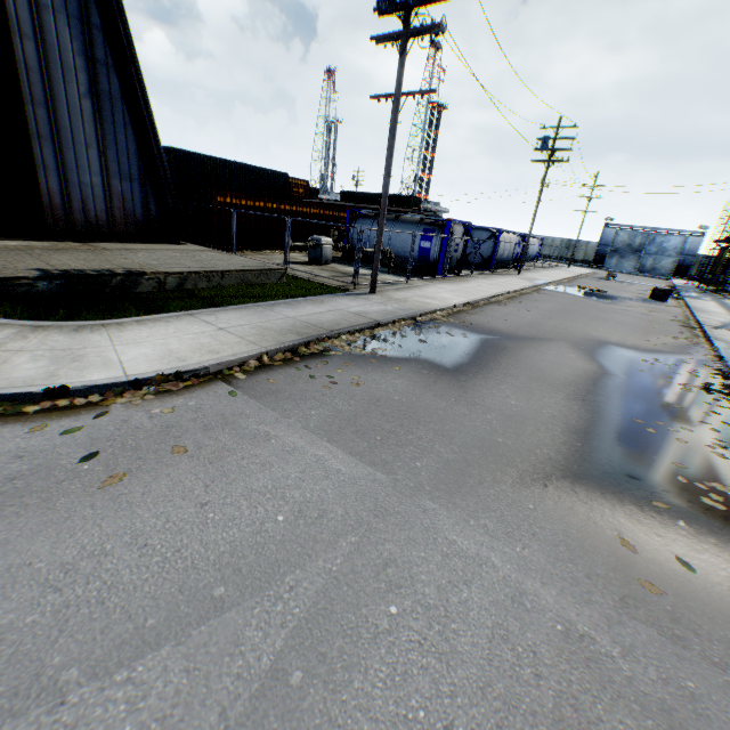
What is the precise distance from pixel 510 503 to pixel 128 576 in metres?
3.54

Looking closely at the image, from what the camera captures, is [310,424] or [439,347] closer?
[310,424]

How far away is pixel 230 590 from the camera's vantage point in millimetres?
2691

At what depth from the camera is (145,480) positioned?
361 cm

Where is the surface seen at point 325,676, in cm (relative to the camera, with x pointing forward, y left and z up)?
(226, 24, -193)

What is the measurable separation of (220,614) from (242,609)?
0.47 ft

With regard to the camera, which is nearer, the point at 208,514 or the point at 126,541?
the point at 126,541

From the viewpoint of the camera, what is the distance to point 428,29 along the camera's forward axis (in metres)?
9.87

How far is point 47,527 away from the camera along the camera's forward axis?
3.00 m

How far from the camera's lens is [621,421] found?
616 centimetres

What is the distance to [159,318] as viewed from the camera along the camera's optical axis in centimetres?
770

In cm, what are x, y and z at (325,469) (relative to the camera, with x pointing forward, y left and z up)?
(410, 44, -117)

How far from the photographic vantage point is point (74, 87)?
39.1ft

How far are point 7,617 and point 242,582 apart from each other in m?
1.44

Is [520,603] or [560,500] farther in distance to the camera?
[560,500]

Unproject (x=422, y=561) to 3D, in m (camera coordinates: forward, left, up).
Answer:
(3.12, -0.49, -1.68)

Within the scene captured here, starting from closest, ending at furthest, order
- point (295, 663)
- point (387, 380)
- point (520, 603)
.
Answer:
1. point (295, 663)
2. point (520, 603)
3. point (387, 380)

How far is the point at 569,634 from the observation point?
8.80 feet

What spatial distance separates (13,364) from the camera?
509 cm

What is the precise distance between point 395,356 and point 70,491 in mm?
5766

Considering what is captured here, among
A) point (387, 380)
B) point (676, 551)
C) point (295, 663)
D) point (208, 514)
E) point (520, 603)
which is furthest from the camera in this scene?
point (387, 380)

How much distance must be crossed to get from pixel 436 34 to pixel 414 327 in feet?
26.5

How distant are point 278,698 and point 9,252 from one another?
12890 millimetres
